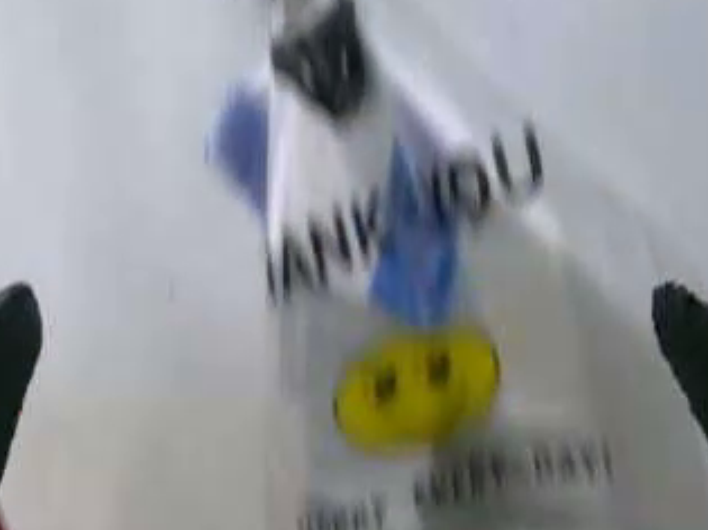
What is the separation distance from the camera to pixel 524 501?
1.584ft

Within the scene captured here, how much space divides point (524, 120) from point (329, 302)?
150mm

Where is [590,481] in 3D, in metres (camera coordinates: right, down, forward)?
(0.138, 0.097, 0.451)

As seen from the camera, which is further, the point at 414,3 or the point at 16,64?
the point at 16,64

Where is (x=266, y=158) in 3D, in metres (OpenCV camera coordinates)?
(-0.066, -0.059, 0.536)

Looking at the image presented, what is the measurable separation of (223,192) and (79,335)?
0.286 metres

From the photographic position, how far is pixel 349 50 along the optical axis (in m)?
0.465

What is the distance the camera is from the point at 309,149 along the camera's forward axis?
48.6 centimetres

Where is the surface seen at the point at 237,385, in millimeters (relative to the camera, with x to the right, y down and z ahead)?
(-105, 79, 635)

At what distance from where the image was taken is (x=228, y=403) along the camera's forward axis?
64.9 cm

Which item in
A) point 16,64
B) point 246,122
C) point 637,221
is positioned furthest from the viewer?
point 16,64

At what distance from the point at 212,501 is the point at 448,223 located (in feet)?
1.204

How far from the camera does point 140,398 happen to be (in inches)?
28.76

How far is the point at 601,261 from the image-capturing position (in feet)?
1.363

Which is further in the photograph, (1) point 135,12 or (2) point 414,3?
(1) point 135,12

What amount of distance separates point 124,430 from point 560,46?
0.549 meters

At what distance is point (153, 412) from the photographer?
2.372 feet

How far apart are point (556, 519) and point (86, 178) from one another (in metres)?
0.479

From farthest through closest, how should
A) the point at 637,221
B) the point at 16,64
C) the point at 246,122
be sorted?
1. the point at 16,64
2. the point at 246,122
3. the point at 637,221

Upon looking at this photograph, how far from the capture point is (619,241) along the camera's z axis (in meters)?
0.414

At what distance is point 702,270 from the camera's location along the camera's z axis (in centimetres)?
40.0

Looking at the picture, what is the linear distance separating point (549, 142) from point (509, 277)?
63 millimetres
